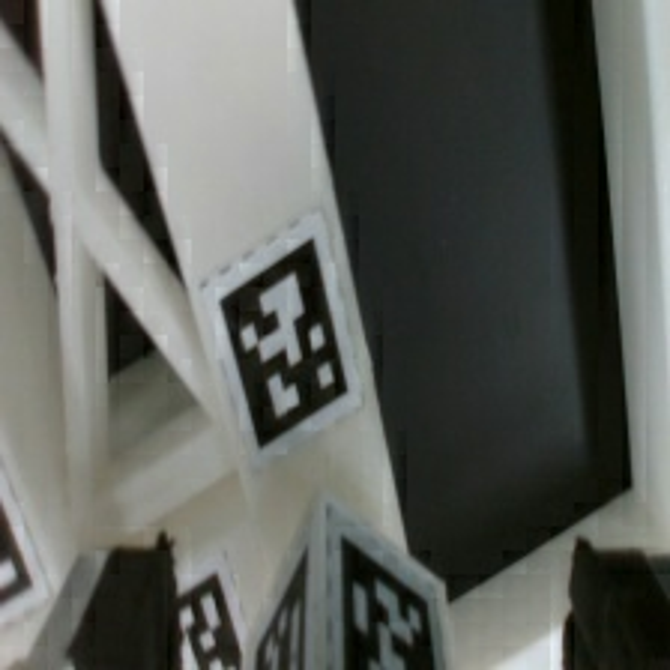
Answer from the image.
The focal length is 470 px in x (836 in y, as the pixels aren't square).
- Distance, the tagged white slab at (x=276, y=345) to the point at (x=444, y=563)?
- Approx. 161 millimeters.
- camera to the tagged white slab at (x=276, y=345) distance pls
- Approx. 97 millimeters.
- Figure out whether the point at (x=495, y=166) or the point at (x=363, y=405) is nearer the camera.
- The point at (x=363, y=405).
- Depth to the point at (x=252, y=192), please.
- Approx. 90 millimeters.
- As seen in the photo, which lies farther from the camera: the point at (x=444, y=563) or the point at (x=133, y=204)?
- The point at (x=444, y=563).
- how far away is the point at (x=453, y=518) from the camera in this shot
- Approx. 227 millimeters.
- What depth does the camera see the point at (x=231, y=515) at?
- Approx. 108 millimeters.
